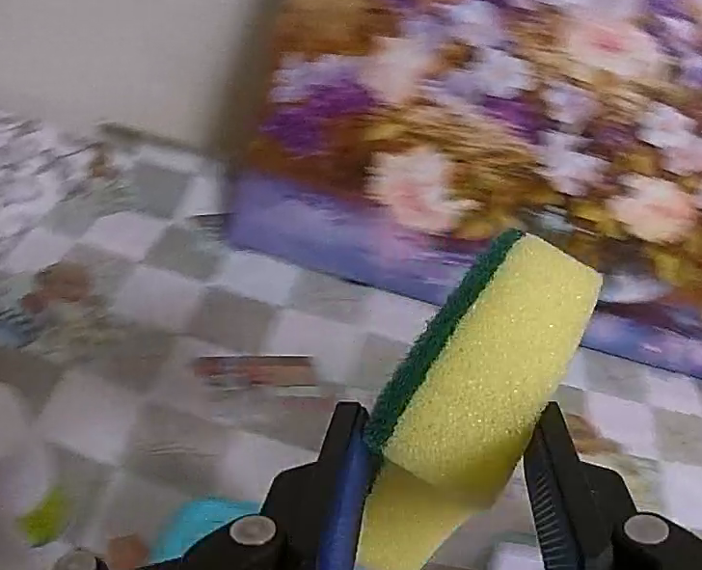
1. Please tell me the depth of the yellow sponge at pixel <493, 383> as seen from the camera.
about 113 millimetres
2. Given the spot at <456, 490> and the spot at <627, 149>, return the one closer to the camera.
the spot at <456, 490>
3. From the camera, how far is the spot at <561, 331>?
about 122 millimetres
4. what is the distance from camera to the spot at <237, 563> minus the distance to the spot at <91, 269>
about -399 millimetres
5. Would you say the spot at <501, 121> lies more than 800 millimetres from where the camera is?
no
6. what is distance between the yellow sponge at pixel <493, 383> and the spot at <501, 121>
about 383 millimetres
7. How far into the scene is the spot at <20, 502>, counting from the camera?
about 255 millimetres
